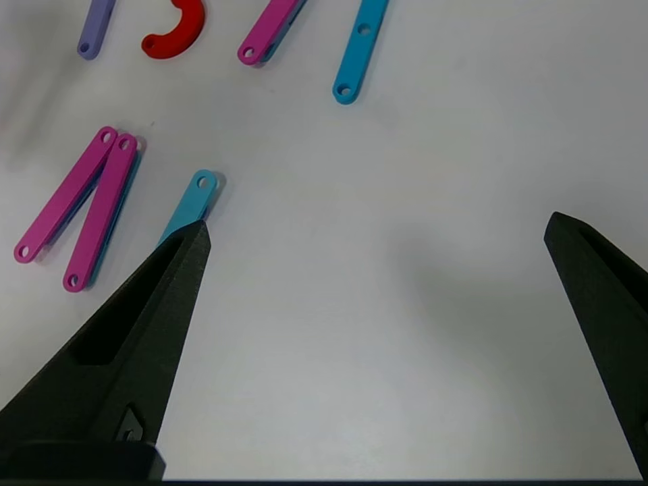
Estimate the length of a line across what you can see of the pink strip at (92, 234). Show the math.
Physical size ≈ 12.9 cm
Edge pixels: (72, 291), (130, 134)
Size in pixels = √((130 - 72)² + (291 - 134)²) = 167 px
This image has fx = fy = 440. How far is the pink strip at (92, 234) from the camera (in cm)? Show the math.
Depth = focal length · physical size / size in pixels = 440 · 12.9 / 167 = 34.0 cm
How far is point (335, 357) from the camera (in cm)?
28.1
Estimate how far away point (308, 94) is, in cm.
32.9
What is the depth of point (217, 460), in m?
0.28
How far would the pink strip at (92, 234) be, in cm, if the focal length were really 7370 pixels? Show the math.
Depth = focal length · physical size / size in pixels = 7370 · 12.9 / 167 = 569.3 cm
